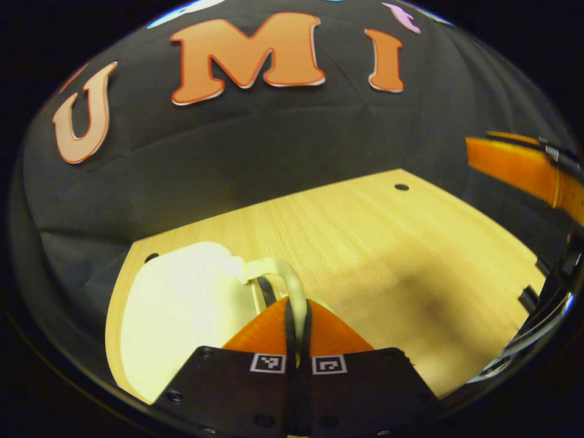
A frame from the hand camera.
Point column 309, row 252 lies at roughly 42.9 centimeters from the camera.
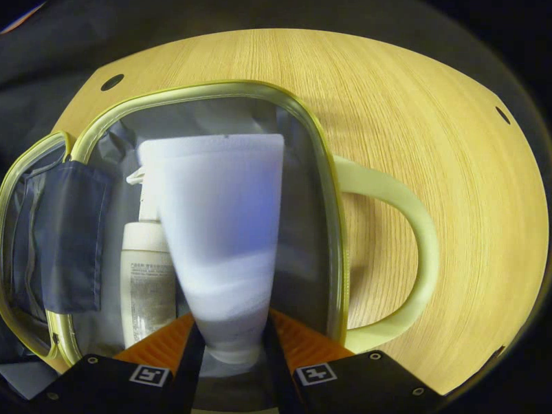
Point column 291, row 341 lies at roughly 9.0 centimeters from the camera.
